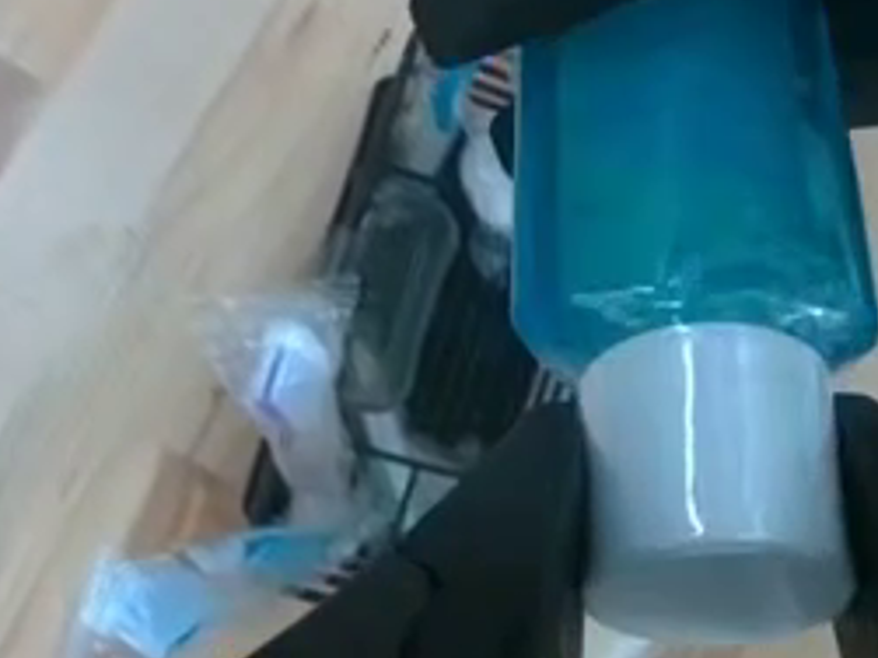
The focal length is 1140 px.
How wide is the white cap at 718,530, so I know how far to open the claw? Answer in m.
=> ~0.020 m
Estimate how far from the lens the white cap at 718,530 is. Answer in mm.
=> ~84 mm
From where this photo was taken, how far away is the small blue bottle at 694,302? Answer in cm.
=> ~9.8 cm
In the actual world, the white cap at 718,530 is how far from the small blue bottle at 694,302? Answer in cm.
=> ~2.1 cm
